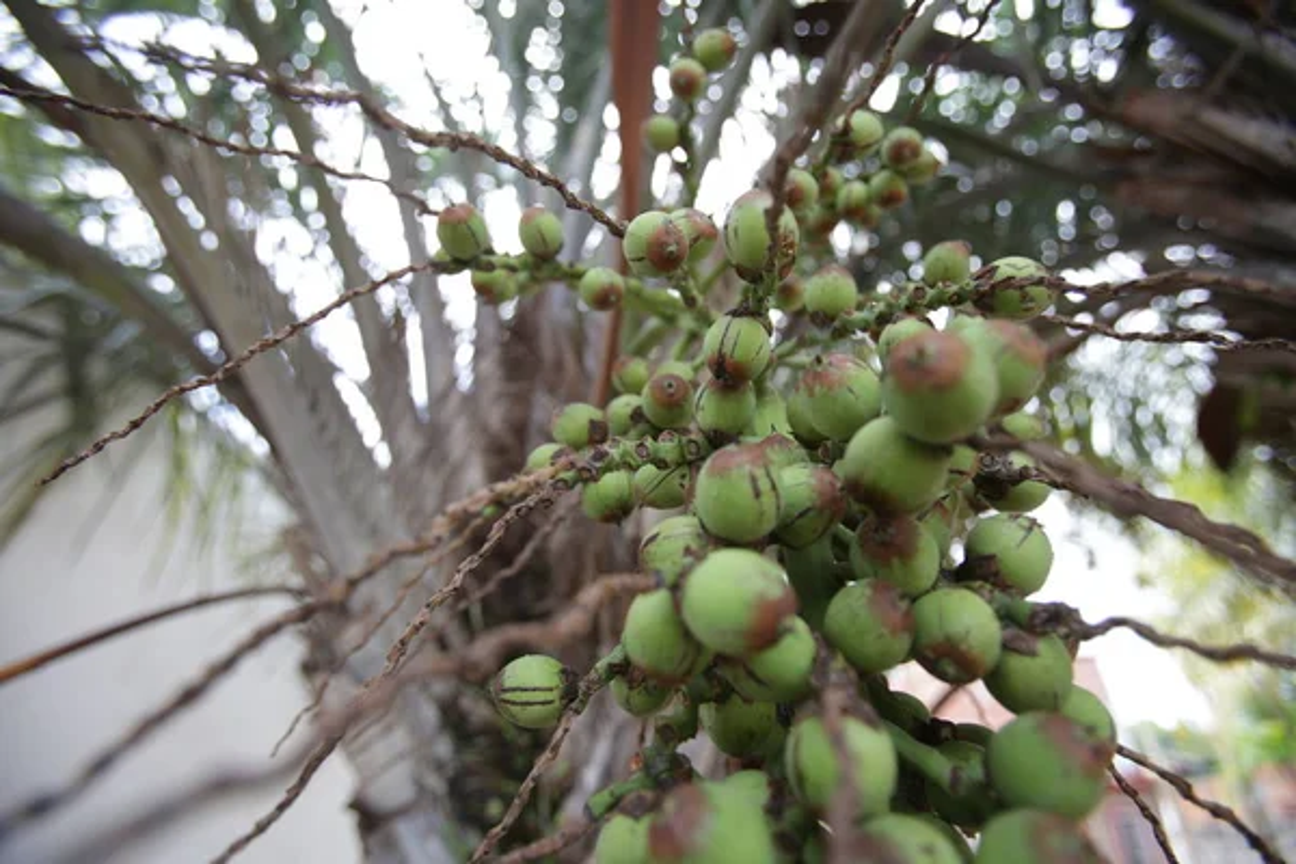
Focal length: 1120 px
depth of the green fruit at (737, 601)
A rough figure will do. 25 cm
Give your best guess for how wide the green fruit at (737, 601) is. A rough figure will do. 2 cm
